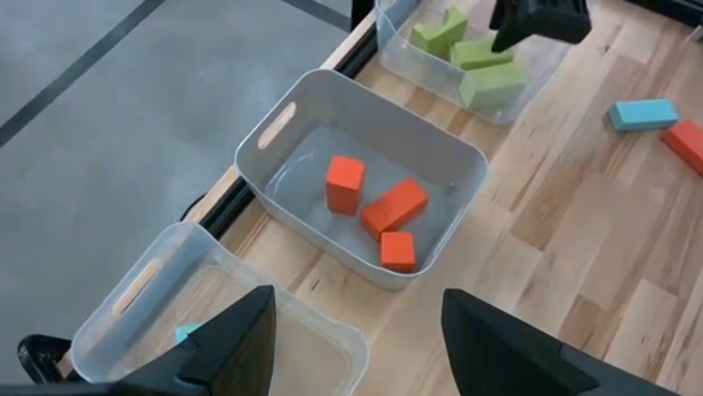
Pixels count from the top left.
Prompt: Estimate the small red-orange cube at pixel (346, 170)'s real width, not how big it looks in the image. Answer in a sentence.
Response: To grasp the small red-orange cube at pixel (346, 170), the gripper must open about 3.3 centimetres.

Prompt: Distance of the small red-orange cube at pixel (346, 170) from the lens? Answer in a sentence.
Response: Judging by eye, the small red-orange cube at pixel (346, 170) is 37.7 centimetres from the camera.

